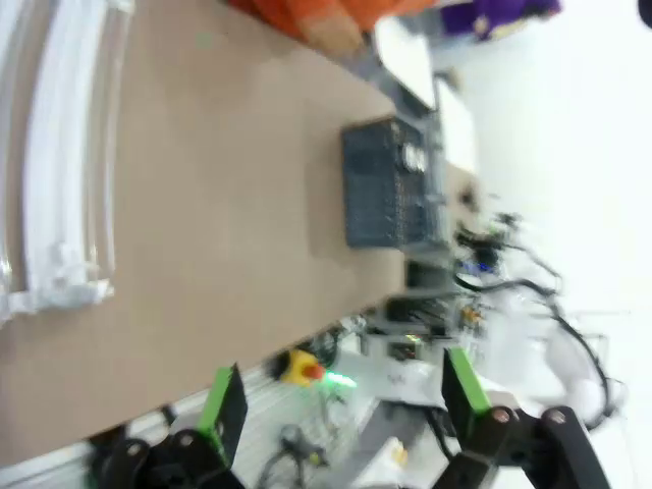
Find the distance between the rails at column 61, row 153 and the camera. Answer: 0.297 meters
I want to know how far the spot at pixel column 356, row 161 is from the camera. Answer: 0.789 meters
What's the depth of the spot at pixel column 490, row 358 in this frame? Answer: 2.430 meters
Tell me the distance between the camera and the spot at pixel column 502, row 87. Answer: 3.669 meters
